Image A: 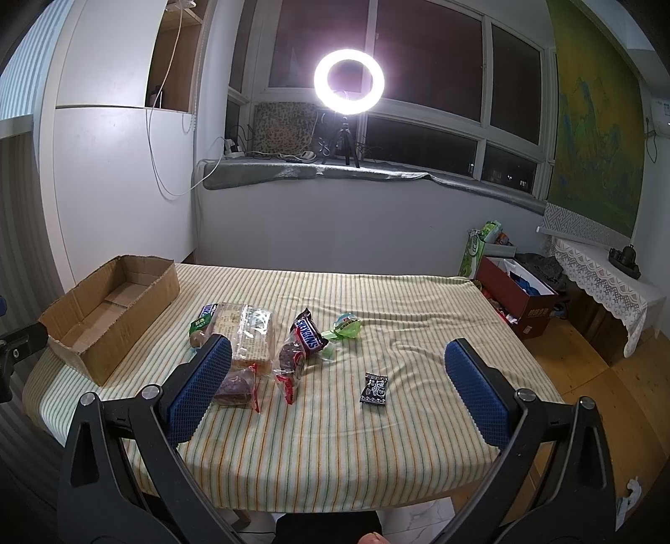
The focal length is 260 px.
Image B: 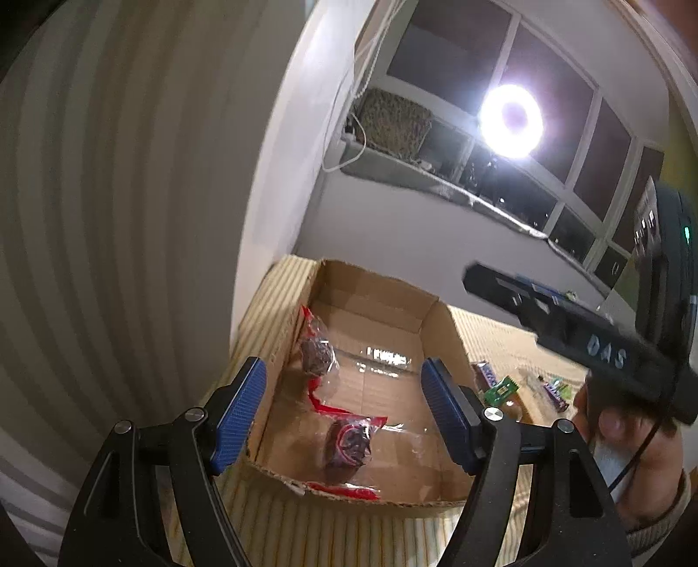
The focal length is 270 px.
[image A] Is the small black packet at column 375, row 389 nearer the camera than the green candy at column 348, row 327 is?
yes
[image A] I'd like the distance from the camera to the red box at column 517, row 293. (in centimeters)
67.8
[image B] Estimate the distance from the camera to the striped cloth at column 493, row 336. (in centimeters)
43.7
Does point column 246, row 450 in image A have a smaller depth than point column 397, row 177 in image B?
yes
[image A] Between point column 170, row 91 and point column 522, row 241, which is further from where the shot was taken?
point column 522, row 241
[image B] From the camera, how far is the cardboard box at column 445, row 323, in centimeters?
29.9
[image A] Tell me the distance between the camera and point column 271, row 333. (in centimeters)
32.5
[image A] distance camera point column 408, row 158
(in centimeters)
153.3
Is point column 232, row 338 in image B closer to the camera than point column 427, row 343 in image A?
yes
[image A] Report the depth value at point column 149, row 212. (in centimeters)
57.0
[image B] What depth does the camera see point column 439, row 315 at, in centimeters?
31.8
